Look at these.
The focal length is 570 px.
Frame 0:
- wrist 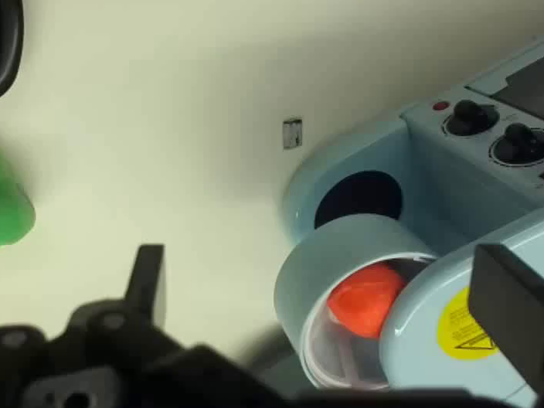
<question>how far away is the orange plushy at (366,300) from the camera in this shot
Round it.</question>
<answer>0.37 metres.</answer>
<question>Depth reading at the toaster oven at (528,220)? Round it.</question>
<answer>0.36 metres.</answer>
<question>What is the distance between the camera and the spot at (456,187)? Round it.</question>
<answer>0.47 metres.</answer>
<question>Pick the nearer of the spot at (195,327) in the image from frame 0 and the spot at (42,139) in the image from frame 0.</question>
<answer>The spot at (42,139) in the image from frame 0.</answer>
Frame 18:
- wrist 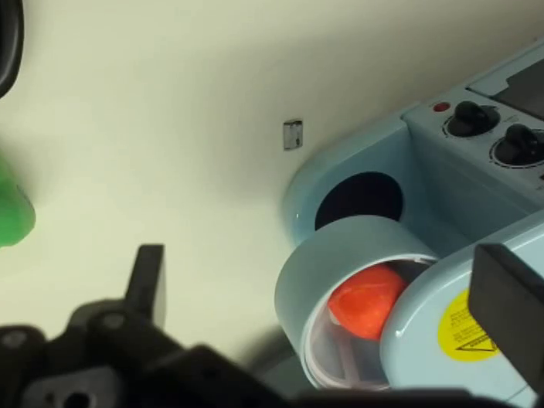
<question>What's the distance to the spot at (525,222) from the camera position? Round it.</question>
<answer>0.36 metres.</answer>
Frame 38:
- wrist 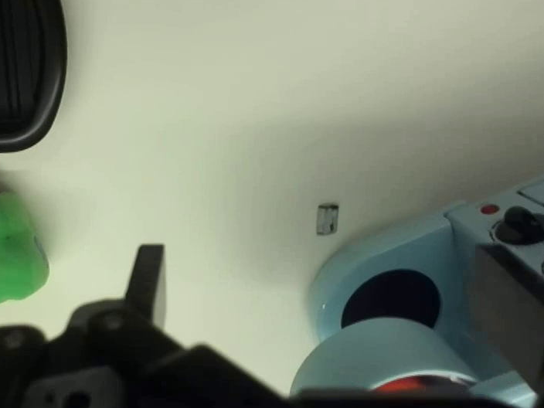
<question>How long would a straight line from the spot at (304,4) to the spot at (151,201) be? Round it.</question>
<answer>0.19 metres.</answer>
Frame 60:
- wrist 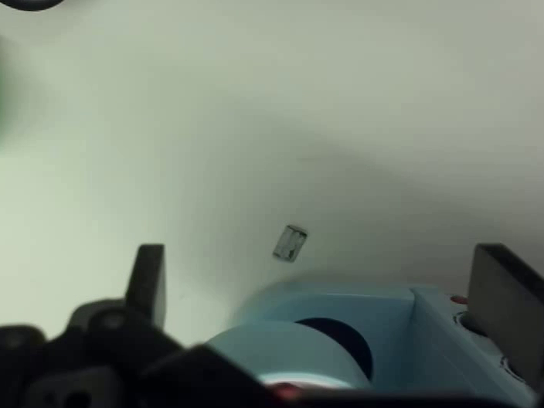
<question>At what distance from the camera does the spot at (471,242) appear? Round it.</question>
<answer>0.46 metres.</answer>
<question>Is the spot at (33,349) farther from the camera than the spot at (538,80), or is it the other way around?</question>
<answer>The spot at (538,80).</answer>
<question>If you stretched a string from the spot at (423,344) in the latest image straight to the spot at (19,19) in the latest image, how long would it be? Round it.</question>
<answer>0.35 metres.</answer>
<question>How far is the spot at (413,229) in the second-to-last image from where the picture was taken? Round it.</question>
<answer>0.47 metres.</answer>
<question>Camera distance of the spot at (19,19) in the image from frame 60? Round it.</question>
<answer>0.37 metres.</answer>
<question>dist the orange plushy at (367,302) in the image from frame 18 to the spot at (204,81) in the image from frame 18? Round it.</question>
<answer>0.22 metres.</answer>
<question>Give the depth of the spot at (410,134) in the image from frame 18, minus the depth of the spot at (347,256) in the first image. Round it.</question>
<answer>0.14 metres.</answer>
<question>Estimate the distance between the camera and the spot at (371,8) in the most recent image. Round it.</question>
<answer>0.40 metres.</answer>
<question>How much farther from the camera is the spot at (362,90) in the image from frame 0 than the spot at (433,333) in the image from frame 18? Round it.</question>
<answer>0.15 metres.</answer>
